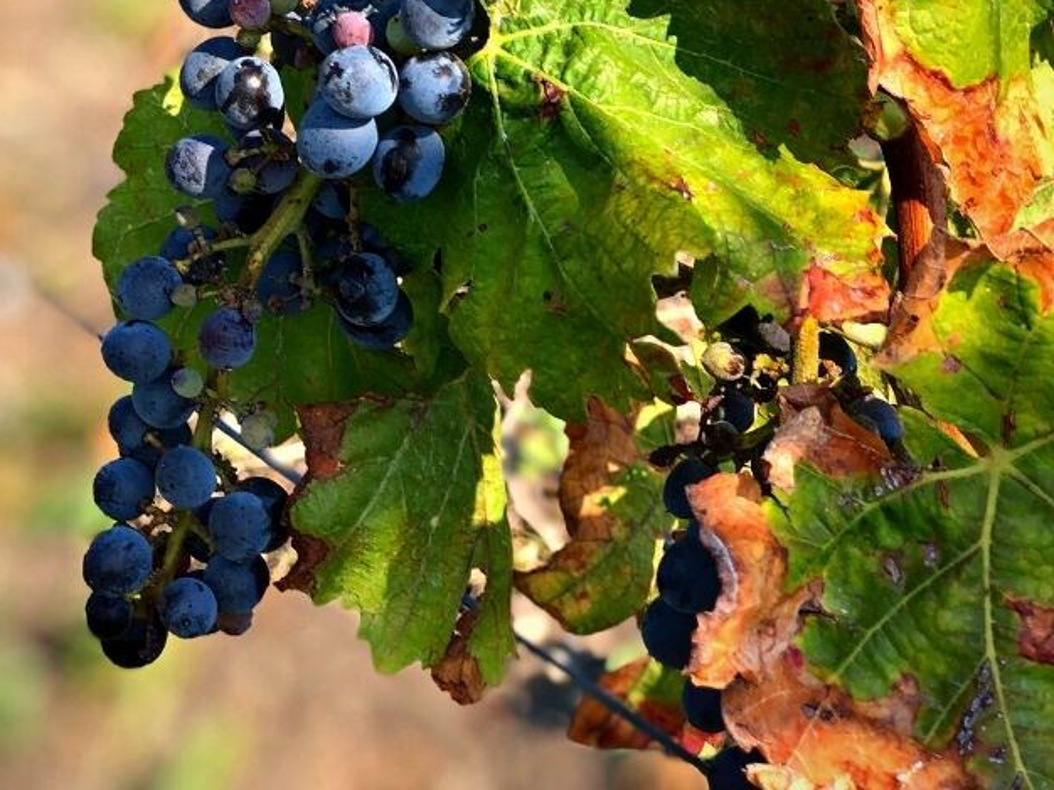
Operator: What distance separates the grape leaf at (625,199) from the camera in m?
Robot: 0.412 meters
